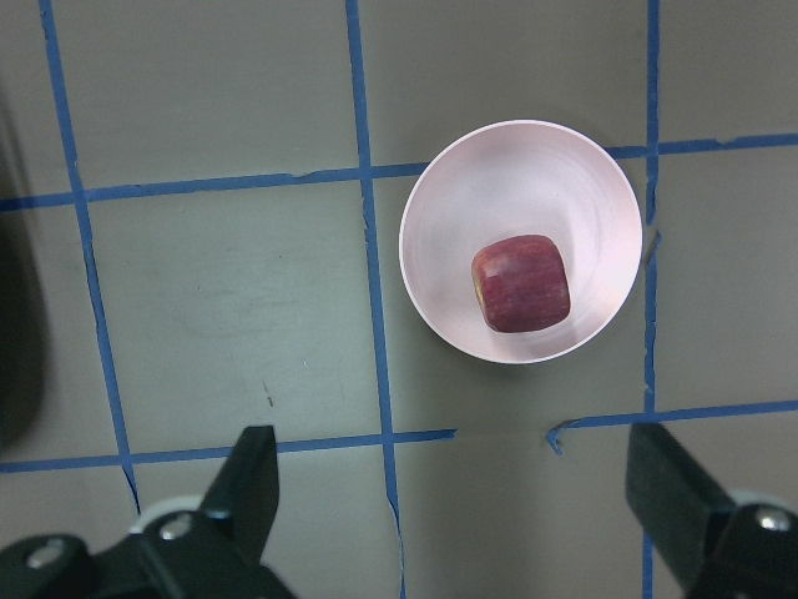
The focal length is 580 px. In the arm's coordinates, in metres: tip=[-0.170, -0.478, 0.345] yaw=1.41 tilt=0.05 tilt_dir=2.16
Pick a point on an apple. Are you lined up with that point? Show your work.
Apple: pixel (519, 271)
Where the gripper would land: (417, 277)
Offset right in the image ≈ 0.073 m
Offset up in the image ≈ 0.011 m
Image right, in the arm's axes = (cos(yaw), sin(yaw)) = (cos(1.41), sin(1.41)) = (0.160, 0.987)
Image up, in the arm's axes = (-sin(yaw), cos(yaw)) = (-0.987, 0.160)
Move = offset right × image right + offset up × image up = 0.073 × (0.160, 0.987) + 0.011 × (-0.987, 0.160) = (0.001, 0.074) m
New position = tip + move = (-0.170, -0.478) + (0.001, 0.074) = (-0.169, -0.404) m
Length of the move = √(0.001² + 0.074²) = 0.074 m
Lined up (within 0.02 m)? 0.074 ≥ 0.02, so no
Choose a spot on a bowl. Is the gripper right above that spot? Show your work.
Bowl: pixel (514, 177)
Where the gripper would land: (417, 277)
Offset right in the image ≈ 0.081 m
Offset up in the image ≈ 0.079 m
Image right, in the arm's axes = (cos(yaw), sin(yaw)) = (cos(1.41), sin(1.41)) = (0.160, 0.987)
Image up, in the arm's axes = (-sin(yaw), cos(yaw)) = (-0.987, 0.160)
Move = offset right × image right + offset up × image up = 0.081 × (0.160, 0.987) + 0.079 × (-0.987, 0.160) = (-0.065, 0.093) m
New position = tip + move = (-0.170, -0.478) + (-0.065, 0.093) = (-0.235, -0.385) m
Length of the move = √((-0.065)² + 0.093²) = 0.113 m
Lined up (within 0.02 m)? 0.113 ≥ 0.02, so no
